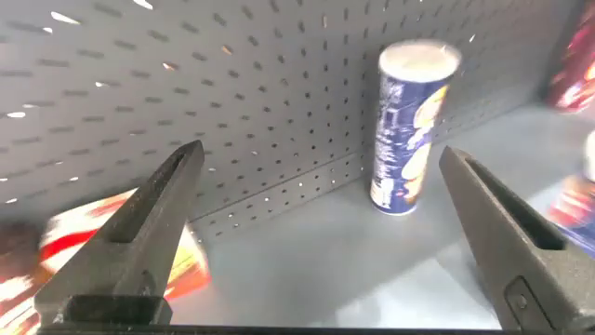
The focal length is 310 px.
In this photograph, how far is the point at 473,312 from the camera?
327mm

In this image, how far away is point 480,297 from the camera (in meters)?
0.34
